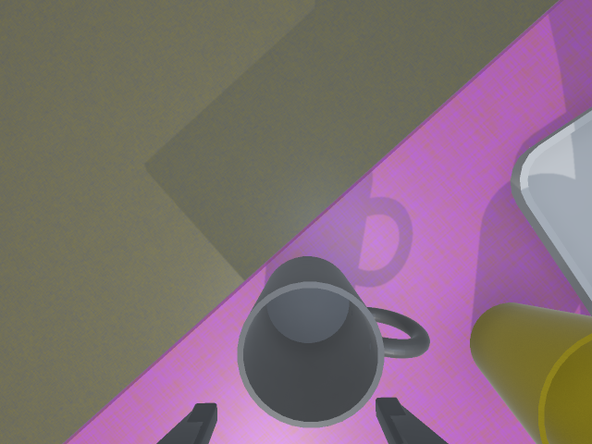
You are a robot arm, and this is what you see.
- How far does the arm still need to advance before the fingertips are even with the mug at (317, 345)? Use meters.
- 0.137 meters
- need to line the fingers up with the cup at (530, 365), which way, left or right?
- right
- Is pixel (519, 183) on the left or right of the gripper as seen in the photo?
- right
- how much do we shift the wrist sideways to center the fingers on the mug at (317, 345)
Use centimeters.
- right by 1.8 centimeters
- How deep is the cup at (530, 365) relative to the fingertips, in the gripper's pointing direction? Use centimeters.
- 5.7 centimeters
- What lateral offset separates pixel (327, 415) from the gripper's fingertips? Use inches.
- right by 0.6 inches
